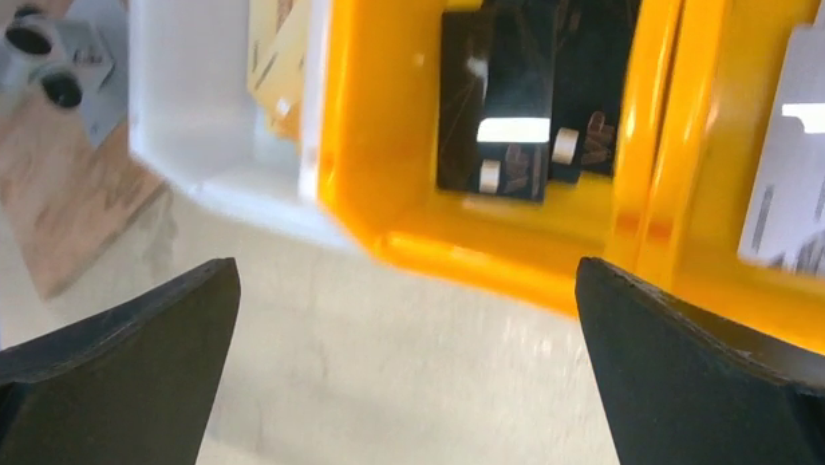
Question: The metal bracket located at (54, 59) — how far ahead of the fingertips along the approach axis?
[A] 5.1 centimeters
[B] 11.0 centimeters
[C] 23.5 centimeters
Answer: C

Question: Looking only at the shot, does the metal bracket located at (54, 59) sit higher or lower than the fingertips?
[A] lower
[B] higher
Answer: B

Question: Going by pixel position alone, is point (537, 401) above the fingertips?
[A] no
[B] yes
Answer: A

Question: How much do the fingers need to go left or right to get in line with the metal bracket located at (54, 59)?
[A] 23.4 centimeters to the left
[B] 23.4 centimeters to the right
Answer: A

